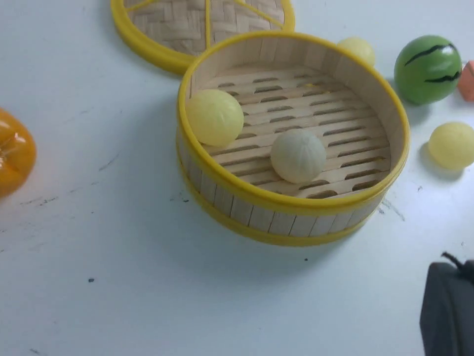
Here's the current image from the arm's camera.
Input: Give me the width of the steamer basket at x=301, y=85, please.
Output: 21 centimeters.
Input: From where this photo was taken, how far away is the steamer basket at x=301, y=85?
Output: 49 centimeters.
